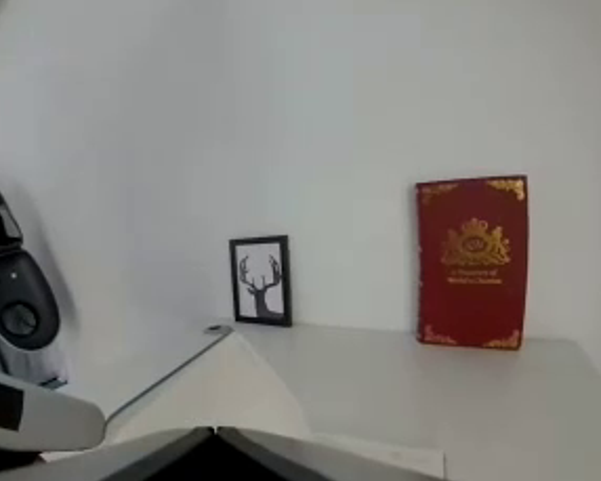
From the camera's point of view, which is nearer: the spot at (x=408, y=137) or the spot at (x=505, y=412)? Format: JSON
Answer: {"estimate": "spot at (x=505, y=412)"}
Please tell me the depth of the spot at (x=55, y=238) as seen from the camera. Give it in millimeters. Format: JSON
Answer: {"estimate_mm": 1106}
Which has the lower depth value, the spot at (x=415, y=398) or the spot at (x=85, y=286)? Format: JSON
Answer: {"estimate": "spot at (x=415, y=398)"}
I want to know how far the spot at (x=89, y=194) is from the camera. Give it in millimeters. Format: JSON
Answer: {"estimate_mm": 961}
